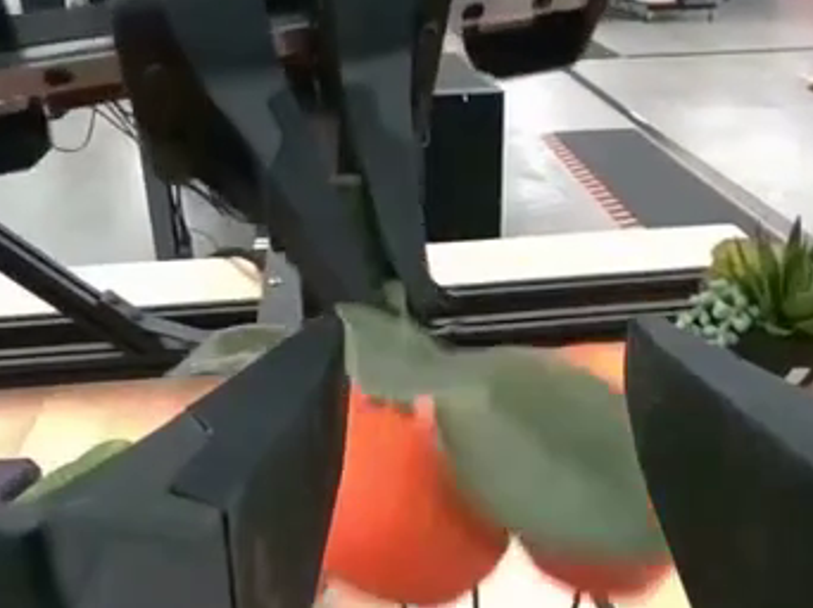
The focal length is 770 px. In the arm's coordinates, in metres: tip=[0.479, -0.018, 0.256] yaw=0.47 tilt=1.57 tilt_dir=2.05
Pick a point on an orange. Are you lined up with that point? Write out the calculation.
Orange: at (414, 549)
Spot straight below the gripper: (488, 418)
Gap right in the image ≈ -0.012 m
Gap up in the image ≈ -0.003 m
Image right, in the arm's axes = (cos(yaw), sin(yaw)) = (cos(0.47), sin(0.47)) = (0.892, 0.453)
Image up, in the arm's axes = (-sin(yaw), cos(yaw)) = (-0.453, 0.892)
Move = gap right × image right + gap up × image up = -0.012 × (0.892, 0.453) + (-0.003) × (-0.453, 0.892) = (-0.009, -0.008) m
Target = tip + move = (0.479, -0.018) + (-0.009, -0.008) = (0.470, -0.026) m
Distance to move = √((-0.009)² + (-0.008)²) = 0.012 m
Lined up (within 0.02 m)? 0.012 < 0.02, so yes
